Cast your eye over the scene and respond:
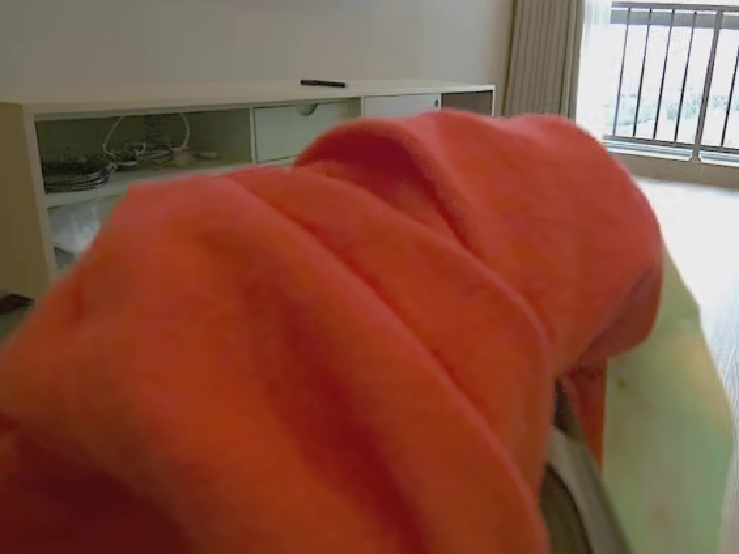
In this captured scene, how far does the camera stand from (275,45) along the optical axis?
213.8 cm

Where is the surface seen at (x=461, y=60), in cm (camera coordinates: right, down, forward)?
(45.2, -107.7, 316.3)

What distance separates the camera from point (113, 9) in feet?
5.521

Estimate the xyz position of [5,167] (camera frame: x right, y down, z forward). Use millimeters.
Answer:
(-632, -195, 1247)

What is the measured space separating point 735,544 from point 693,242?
5.257 feet

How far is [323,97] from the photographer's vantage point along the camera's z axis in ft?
5.786

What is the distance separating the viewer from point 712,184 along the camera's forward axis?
10.714 ft

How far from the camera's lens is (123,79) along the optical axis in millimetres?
1743

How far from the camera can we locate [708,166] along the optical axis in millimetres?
3263

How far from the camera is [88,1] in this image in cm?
163.2

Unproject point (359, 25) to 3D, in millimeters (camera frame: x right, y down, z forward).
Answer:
(-40, -955, 2458)

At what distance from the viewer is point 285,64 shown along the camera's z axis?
2.182m

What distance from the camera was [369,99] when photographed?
6.184 feet

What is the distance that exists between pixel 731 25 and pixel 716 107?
44.2 cm
